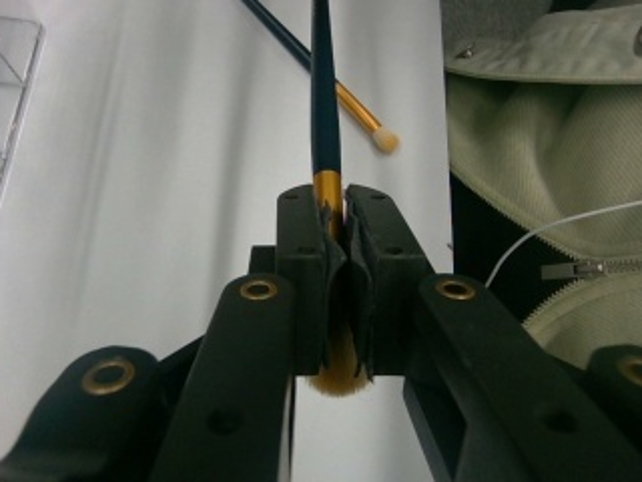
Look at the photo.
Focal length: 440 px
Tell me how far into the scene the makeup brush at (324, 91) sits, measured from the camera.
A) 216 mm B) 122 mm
B) 122 mm
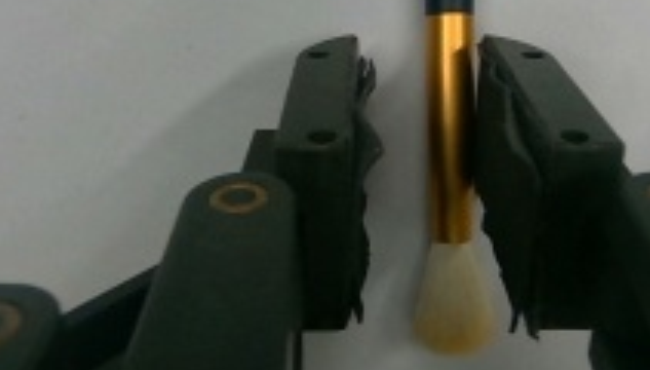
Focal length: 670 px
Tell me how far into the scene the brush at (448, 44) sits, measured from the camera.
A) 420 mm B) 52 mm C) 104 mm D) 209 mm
C) 104 mm
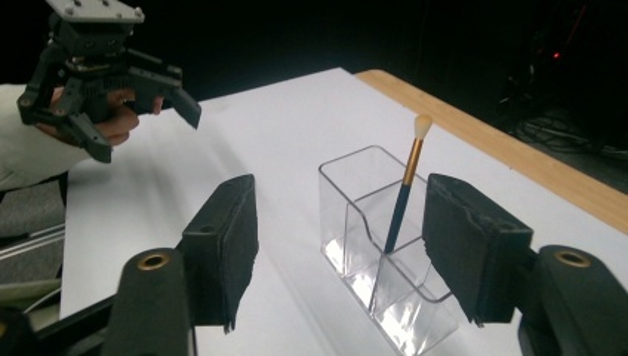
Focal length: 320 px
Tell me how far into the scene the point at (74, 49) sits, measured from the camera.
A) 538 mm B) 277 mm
B) 277 mm
